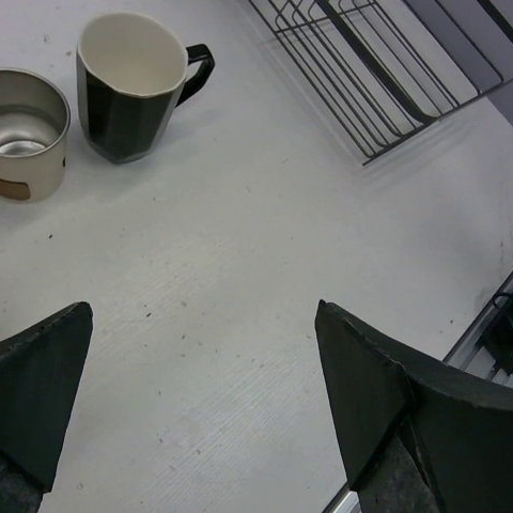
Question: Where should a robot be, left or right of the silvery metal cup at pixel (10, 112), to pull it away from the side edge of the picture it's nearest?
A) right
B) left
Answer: A

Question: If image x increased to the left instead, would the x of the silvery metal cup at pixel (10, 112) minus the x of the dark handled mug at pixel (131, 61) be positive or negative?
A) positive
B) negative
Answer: A

